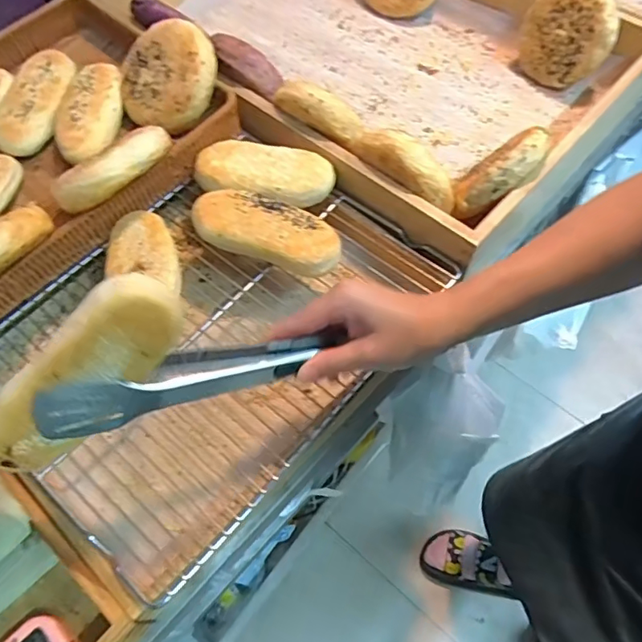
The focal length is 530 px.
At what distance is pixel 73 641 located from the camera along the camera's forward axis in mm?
398

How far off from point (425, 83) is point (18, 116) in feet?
1.626

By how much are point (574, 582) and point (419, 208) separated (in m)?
0.521

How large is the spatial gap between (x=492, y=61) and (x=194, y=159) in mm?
421

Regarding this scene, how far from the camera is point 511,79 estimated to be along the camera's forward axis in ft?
2.270

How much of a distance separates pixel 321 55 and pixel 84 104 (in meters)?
0.336

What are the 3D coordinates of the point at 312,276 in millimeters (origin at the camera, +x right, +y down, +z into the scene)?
(-8, -42, 503)

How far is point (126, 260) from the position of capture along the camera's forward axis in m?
0.493

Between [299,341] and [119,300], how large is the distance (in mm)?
145

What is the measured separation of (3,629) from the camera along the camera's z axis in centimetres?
41.5

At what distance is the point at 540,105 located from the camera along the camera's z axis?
0.683m

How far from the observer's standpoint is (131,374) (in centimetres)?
33.1

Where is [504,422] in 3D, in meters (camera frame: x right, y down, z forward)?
(0.451, 0.251, 1.306)

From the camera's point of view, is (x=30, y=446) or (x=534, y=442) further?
(x=534, y=442)

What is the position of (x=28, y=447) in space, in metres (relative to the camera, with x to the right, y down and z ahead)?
(-0.184, 0.080, 0.324)

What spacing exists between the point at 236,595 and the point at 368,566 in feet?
1.142

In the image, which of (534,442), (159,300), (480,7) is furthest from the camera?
(534,442)

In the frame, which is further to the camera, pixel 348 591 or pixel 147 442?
pixel 348 591

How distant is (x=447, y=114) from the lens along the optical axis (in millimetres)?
676

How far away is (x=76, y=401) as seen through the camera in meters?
0.322

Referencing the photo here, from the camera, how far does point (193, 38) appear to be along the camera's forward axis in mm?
569

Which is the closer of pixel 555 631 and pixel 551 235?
pixel 551 235

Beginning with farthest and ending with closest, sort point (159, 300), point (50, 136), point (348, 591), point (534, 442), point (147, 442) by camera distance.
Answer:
point (534, 442), point (348, 591), point (50, 136), point (147, 442), point (159, 300)
